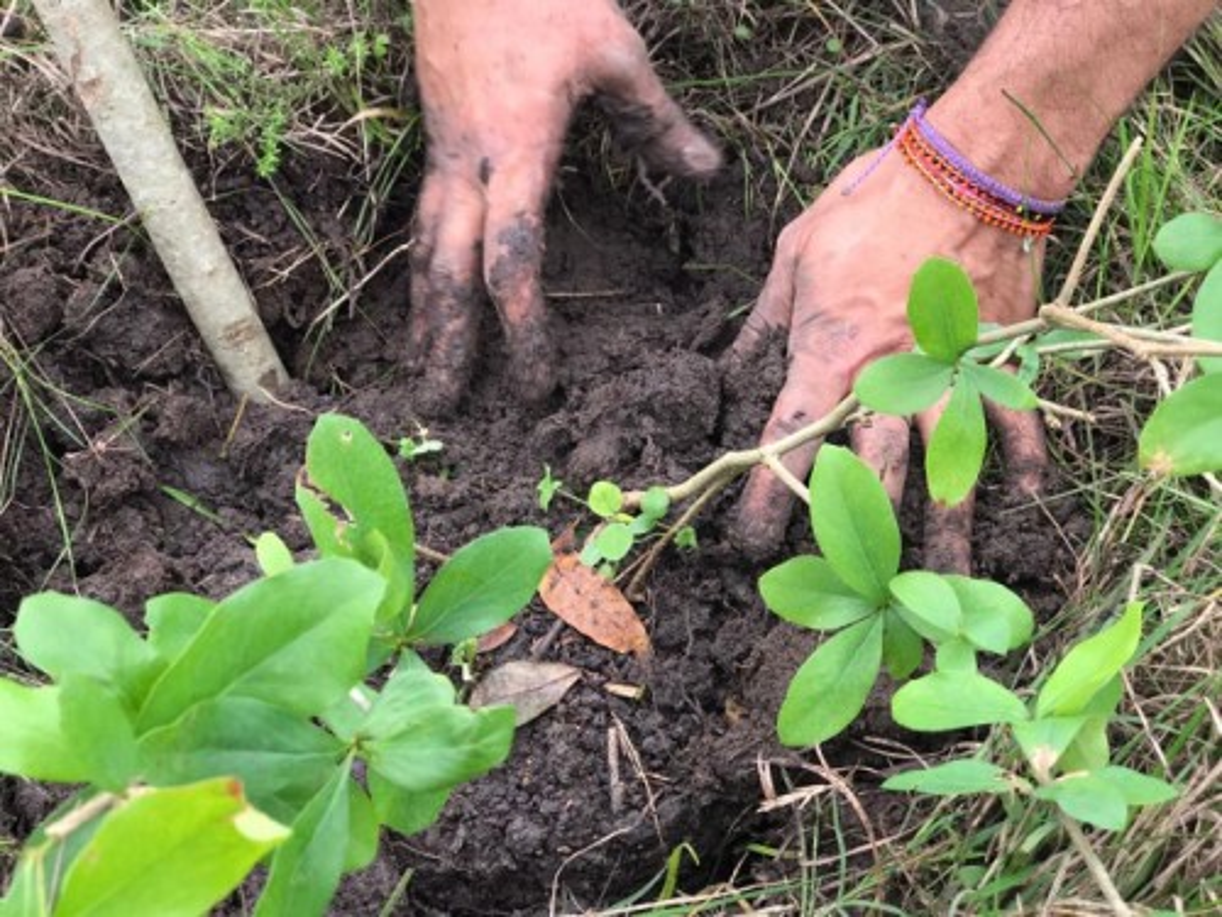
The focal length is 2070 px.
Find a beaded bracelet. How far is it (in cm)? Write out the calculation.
Position in the image: (966, 182)
Edges: (895, 138), (1049, 231)
Size in pixels = √((1049 - 895)² + (231 - 138)²) = 180 px
Actual size ≈ 6.7 cm
Depth = focal length · actual size / size in pixels = 2070 · 6.7 / 180 = 77.0 cm
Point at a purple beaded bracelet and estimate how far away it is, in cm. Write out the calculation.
Position in the image: (976, 172)
Edges: (910, 118), (1054, 216)
Size in pixels = √((1054 - 910)² + (216 - 118)²) = 174 px
Actual size ≈ 6.5 cm
Depth = focal length · actual size / size in pixels = 2070 · 6.5 / 174 = 77.3 cm
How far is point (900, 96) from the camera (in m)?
0.83
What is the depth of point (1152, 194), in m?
0.77
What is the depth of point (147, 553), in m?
0.72
